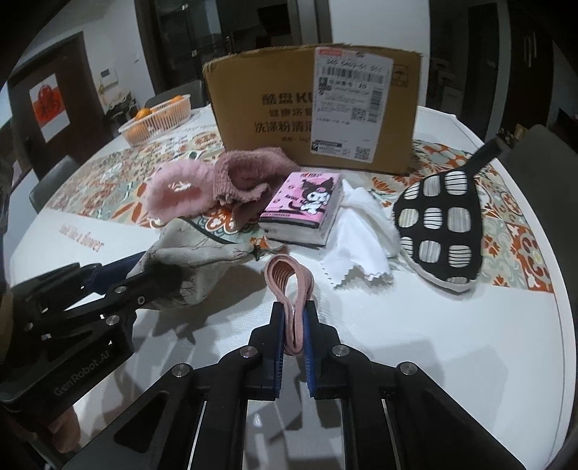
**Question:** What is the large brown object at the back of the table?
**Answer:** A cardboard box

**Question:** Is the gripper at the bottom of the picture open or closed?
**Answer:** Closed, or nearly so

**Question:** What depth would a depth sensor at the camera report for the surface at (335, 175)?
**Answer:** 18.9 cm

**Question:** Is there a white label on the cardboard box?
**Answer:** Yes, there is

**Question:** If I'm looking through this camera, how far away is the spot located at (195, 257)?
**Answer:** 11.8 cm

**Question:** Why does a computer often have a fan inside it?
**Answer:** The fan moves air through the computer to keep its parts from overheating.

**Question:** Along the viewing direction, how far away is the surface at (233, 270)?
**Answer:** 17.6 cm

